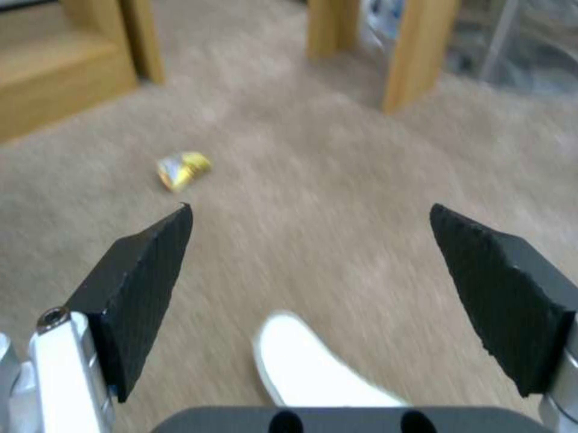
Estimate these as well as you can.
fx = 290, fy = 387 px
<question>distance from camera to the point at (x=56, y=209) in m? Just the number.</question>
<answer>0.554</answer>
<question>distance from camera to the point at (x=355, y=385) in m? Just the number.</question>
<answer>0.369</answer>
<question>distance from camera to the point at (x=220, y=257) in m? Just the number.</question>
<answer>0.530</answer>
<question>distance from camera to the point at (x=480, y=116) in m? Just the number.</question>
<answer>0.850</answer>
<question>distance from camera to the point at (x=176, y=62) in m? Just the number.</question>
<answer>0.953</answer>
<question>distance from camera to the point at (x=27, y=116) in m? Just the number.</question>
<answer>0.656</answer>
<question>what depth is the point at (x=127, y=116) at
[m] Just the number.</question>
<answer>0.754</answer>
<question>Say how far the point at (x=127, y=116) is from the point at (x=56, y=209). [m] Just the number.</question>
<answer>0.274</answer>
